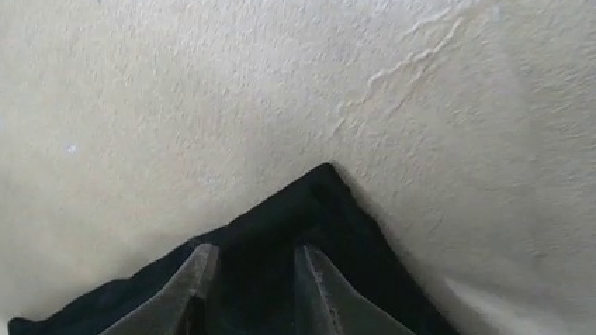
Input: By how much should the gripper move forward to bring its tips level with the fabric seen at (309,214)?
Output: Around 8 mm forward.
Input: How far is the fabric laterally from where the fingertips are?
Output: 12 mm to the right to line up with the fabric.
